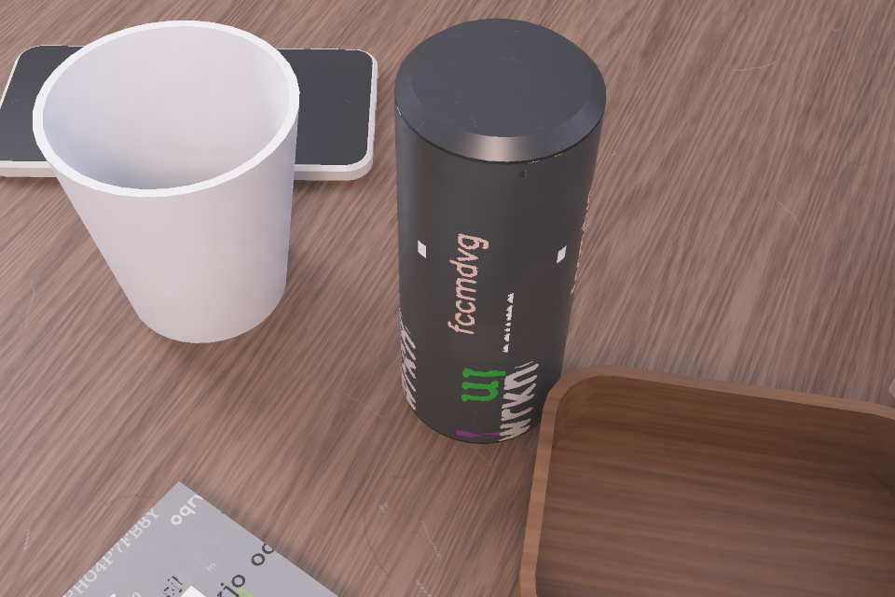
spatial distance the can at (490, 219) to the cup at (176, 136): 6.3 inches
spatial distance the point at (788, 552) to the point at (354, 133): 8.9 inches
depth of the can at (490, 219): 11.0 inches
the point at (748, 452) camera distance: 14.3 inches
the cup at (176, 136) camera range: 15.5 inches
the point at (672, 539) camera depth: 13.5 inches
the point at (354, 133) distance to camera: 17.6 inches
